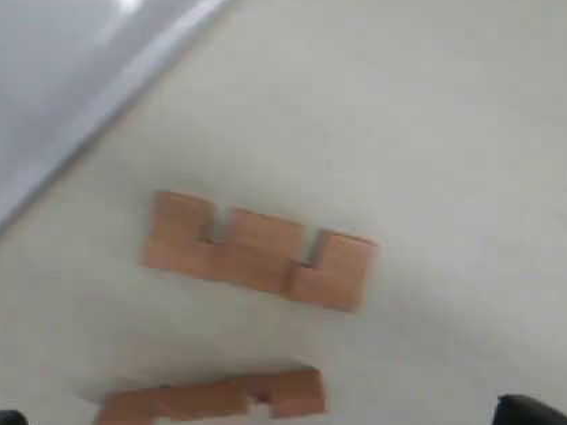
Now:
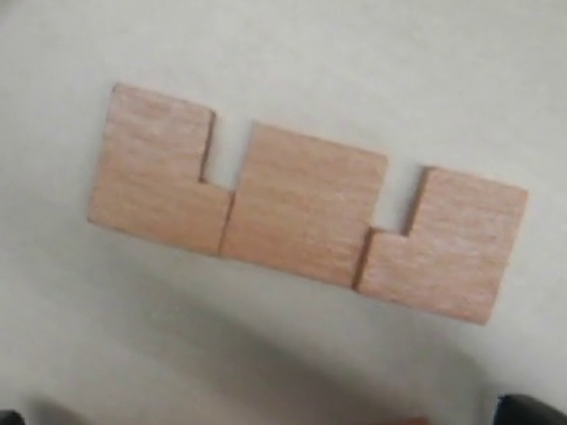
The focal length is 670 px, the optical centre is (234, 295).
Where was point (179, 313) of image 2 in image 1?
[192, 309]
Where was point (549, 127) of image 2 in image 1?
[387, 209]
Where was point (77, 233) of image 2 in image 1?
[135, 267]
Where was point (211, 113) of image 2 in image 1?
[211, 204]
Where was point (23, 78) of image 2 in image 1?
[106, 185]
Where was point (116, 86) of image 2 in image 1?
[159, 191]
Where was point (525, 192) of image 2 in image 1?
[378, 244]
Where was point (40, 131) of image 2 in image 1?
[115, 213]
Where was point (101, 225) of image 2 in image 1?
[150, 264]
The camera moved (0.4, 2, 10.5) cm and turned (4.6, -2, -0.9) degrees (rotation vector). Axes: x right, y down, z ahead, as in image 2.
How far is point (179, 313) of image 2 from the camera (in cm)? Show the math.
Same point in image 1: (192, 309)
Lens distortion: small
With the camera's turn undone = (192, 309) rotated by (-4.6, 2, 0.9) degrees = (215, 362)
Shift in y = 362 − 313 = 49 px
Pixels from centre = 362 − 295 = 67 px
Depth = (focal length × move down − pixels from centre × move ahead) ÷ shift = (670 × 2 − 67 × 10.5) ÷ 49 = (1340 − 703.5) ÷ 49 = 636.5 ÷ 49 = 13.0 cm
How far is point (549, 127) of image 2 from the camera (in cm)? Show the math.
Same point in image 1: (387, 209)
Lens distortion: small
With the camera's turn undone = (387, 209) rotated by (-4.6, 2, 0.9) degrees = (412, 265)
Shift in y = 265 − 127 = 138 px
Pixels from centre = 265 − 295 = -30 px
Depth = (focal length × move down − pixels from centre × move ahead) ÷ shift = (670 × 2 − (-30) × 10.5) ÷ 138 = (1340 − (-315)) ÷ 138 = 1655 ÷ 138 = 12.0 cm
